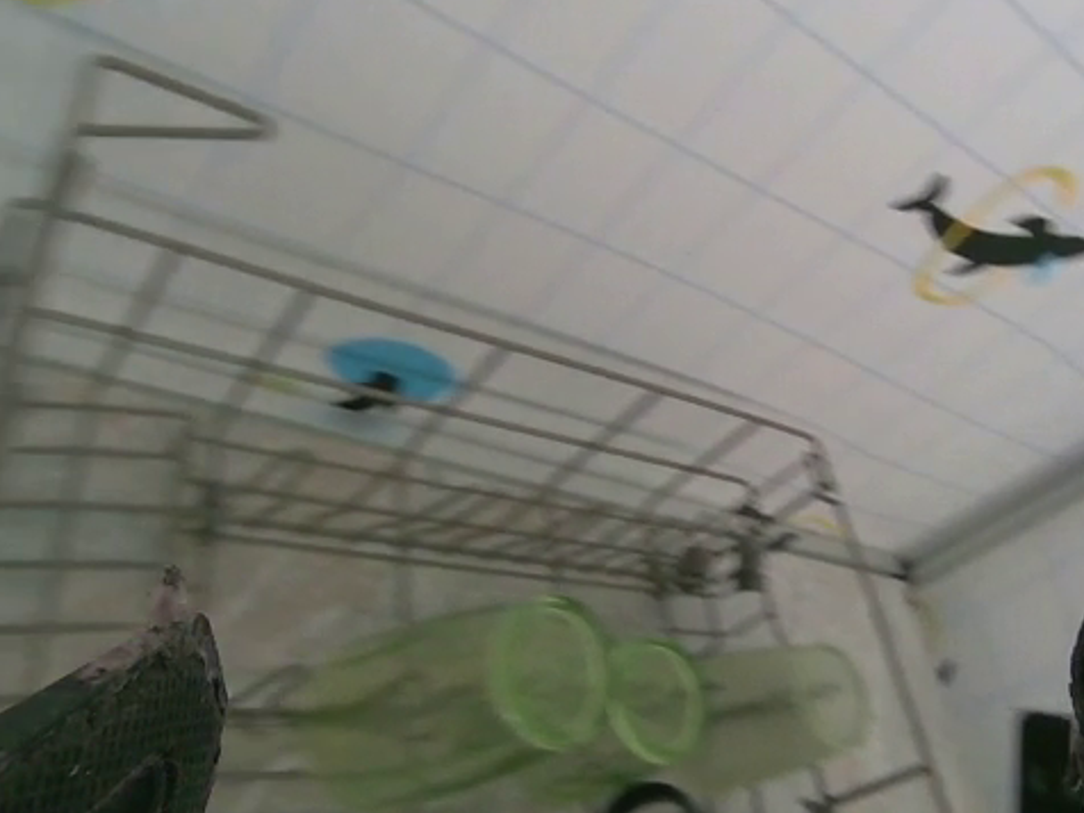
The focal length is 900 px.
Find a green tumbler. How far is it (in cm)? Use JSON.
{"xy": [447, 704], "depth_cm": 35.5}
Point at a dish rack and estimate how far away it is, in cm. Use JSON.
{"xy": [137, 420], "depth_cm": 50.2}
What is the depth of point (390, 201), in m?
0.50
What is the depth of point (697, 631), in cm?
65.6
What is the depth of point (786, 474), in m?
0.80
